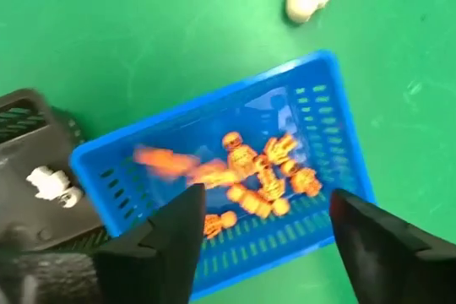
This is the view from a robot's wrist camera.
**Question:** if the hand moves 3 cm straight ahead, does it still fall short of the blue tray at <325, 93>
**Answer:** yes

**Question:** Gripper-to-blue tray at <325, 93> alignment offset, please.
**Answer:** right 4 cm; up 3 cm

